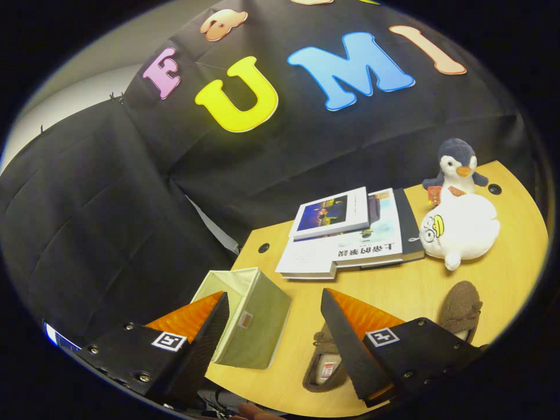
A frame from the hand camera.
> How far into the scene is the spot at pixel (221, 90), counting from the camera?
~0.61 m
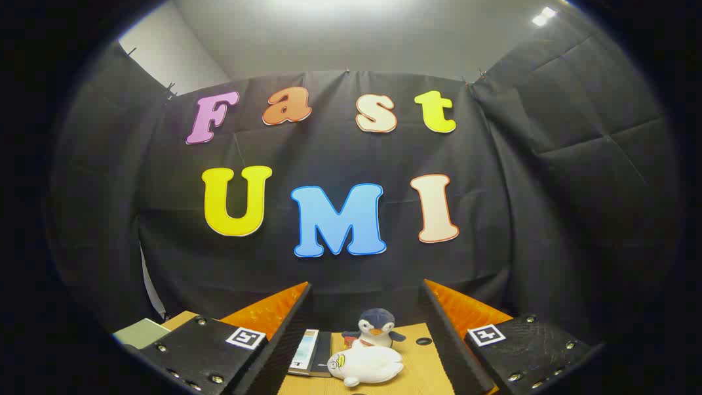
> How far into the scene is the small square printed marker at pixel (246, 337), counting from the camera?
~0.06 m
